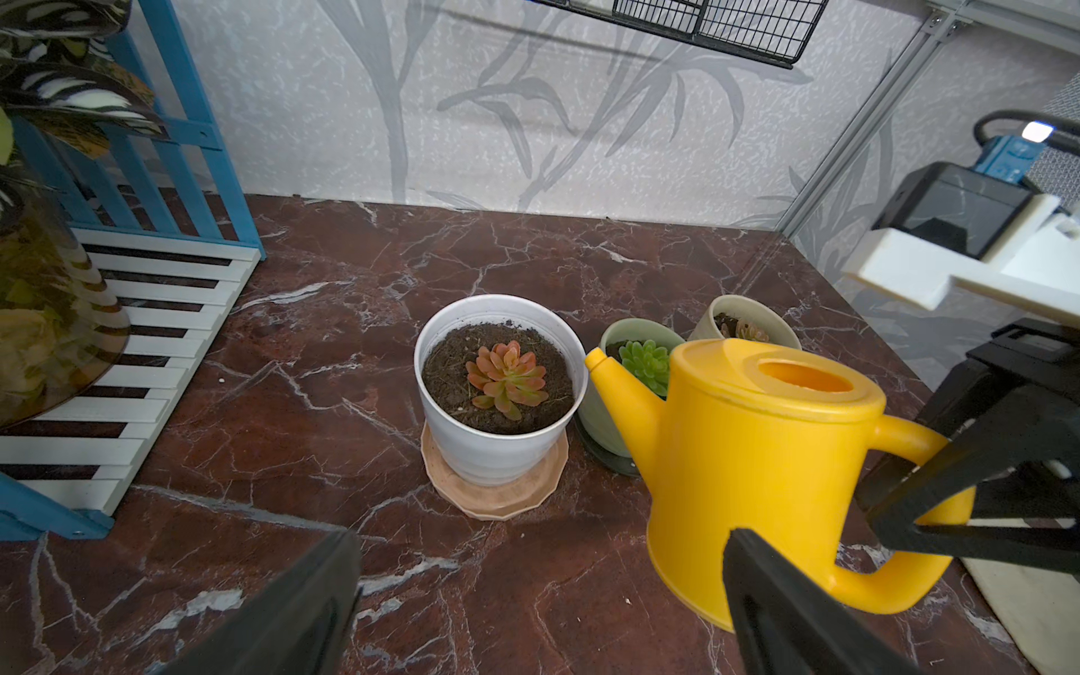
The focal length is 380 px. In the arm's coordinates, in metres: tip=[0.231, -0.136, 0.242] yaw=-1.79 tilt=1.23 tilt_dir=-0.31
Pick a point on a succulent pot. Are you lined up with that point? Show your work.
Succulent pot: pixel (496, 444)
Going straight down, the gripper lands at: (462, 652)
Offset right in the image ≈ 0.001 m
Offset up in the image ≈ 0.089 m
Image right, in the arm's axes = (cos(yaw), sin(yaw)) = (cos(-1.79), sin(-1.79)) = (-0.217, -0.976)
Image up, in the arm's axes = (-sin(yaw), cos(yaw)) = (0.976, -0.217)
Move = offset right × image right + offset up × image up = 0.001 × (-0.217, -0.976) + 0.089 × (0.976, -0.217) = (0.087, -0.020) m
Goal = tip + move = (0.231, -0.136) + (0.087, -0.020) = (0.318, -0.156) m
Distance to move = √(0.087² + (-0.020)²) = 0.089 m
Lined up (within 0.02 m)? 0.089 ≥ 0.02, so no
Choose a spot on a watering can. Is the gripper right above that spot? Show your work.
Watering can: pixel (753, 456)
Going straight down, the gripper lands at: (462, 652)
Offset right in the image ≈ 0.108 m
Offset up in the image ≈ 0.051 m
Image right, in the arm's axes = (cos(yaw), sin(yaw)) = (cos(-1.79), sin(-1.79)) = (-0.217, -0.976)
Image up, in the arm's axes = (-sin(yaw), cos(yaw)) = (0.976, -0.217)
Move = offset right × image right + offset up × image up = 0.108 × (-0.217, -0.976) + 0.051 × (0.976, -0.217) = (0.026, -0.116) m
Goal = tip + move = (0.231, -0.136) + (0.026, -0.116) = (0.257, -0.252) m
Distance to move = √(0.026² + (-0.116)²) = 0.119 m
Lined up (within 0.02 m)? 0.119 ≥ 0.02, so no
